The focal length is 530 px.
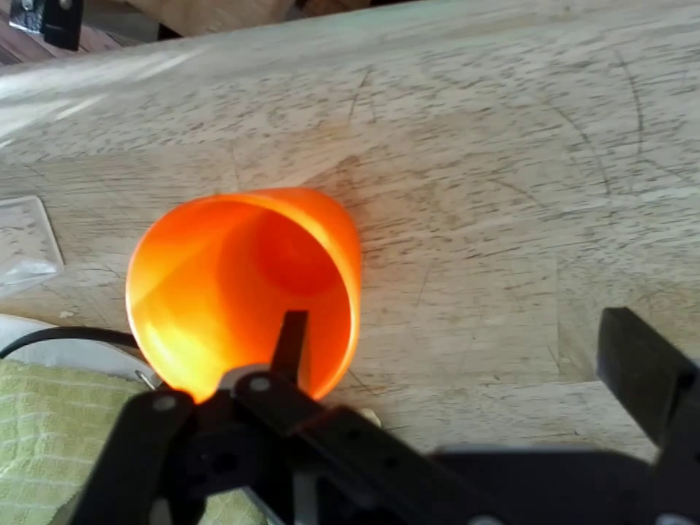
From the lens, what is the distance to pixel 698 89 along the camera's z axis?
0.208 m

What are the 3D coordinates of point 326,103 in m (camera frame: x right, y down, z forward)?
(-0.010, -0.068, 0.230)

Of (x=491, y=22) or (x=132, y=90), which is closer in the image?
(x=491, y=22)

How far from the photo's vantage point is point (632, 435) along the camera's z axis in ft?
0.833

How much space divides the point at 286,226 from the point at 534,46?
5.06 inches

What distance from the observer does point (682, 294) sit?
0.232 m

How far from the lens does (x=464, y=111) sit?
0.223 meters

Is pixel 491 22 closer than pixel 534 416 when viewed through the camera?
Yes

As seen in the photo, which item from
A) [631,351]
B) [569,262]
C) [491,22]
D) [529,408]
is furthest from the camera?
[529,408]

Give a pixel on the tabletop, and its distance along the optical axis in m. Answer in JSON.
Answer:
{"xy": [503, 190], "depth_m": 0.230}

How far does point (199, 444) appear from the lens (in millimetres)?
109

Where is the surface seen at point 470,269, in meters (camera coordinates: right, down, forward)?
(0.055, 0.003, 0.242)

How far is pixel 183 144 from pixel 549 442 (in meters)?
0.226

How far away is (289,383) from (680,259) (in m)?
0.192

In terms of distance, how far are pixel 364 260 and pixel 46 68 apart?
17.0 cm

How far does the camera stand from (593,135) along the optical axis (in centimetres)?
21.9

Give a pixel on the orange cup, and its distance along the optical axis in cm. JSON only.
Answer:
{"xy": [240, 256], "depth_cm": 24.6}

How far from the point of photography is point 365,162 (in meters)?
0.235

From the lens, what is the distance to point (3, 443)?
0.794 feet
